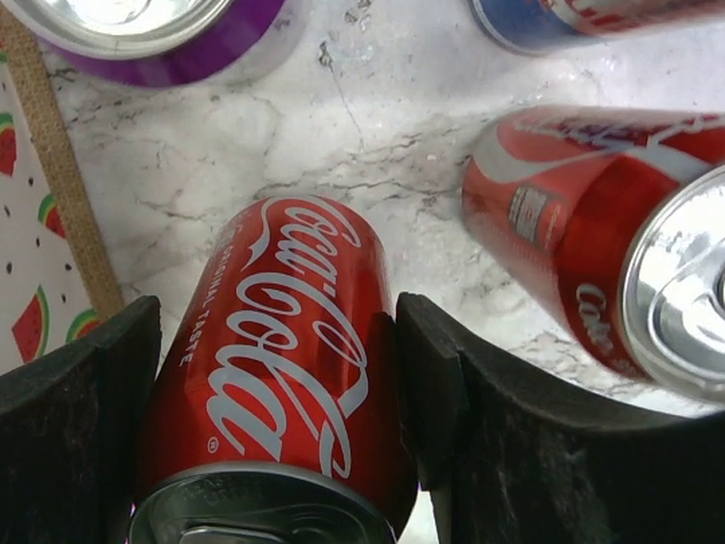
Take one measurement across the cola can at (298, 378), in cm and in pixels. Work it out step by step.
True size ≈ 5.4 cm
Opposite edges: (157, 378), (396, 378)
Size in the image = 396 − 157 = 239 px
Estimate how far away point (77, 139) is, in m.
0.22
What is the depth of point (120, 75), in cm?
10.7
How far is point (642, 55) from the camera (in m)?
0.20
